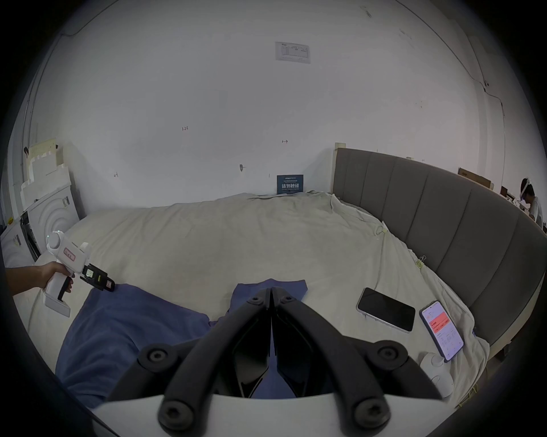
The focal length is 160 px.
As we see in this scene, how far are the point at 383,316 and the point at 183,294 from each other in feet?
1.52

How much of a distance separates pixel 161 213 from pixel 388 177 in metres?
1.09

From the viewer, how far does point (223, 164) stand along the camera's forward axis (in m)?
0.93

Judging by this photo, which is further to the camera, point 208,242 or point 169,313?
point 208,242

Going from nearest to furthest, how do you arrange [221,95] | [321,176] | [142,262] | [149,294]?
[149,294]
[142,262]
[221,95]
[321,176]

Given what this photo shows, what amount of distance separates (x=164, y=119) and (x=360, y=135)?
4.346 ft

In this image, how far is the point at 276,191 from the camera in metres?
1.05

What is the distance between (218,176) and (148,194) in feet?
1.79

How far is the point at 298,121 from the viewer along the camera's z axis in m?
0.88

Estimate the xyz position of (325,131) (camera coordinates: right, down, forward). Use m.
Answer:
(0.339, -0.573, 0.923)

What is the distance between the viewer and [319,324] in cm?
6.2

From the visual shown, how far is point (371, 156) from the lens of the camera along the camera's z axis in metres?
0.59

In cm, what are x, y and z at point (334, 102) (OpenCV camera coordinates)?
(39.6, -76.7, 83.8)

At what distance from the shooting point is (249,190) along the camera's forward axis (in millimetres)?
1023

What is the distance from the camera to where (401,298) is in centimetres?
28.3

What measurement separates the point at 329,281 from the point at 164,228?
0.68m

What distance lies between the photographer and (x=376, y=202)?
0.58 meters

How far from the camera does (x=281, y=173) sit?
3.308ft

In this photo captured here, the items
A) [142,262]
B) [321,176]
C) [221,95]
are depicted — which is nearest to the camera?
[142,262]

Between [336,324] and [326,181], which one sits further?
[326,181]

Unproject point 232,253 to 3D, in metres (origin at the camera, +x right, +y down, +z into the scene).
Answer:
(-0.124, 0.105, 0.472)

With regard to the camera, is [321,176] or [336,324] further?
[321,176]

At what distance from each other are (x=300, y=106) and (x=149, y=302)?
1.15 meters
